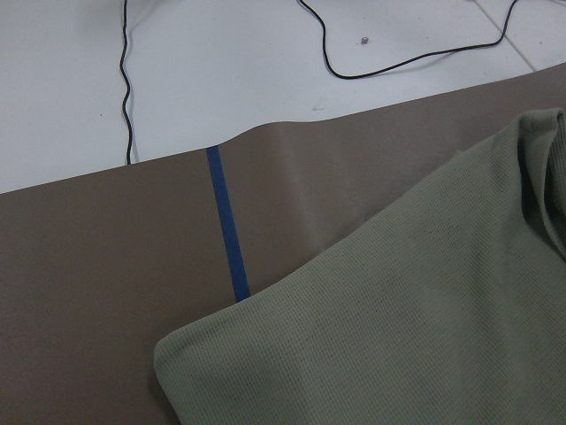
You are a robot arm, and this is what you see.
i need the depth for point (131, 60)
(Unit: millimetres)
558 millimetres
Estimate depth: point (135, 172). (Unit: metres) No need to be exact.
0.33 metres
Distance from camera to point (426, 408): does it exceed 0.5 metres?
no
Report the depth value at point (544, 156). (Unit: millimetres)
290 millimetres
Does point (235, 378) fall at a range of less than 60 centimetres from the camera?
yes
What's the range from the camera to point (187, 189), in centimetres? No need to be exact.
32 centimetres
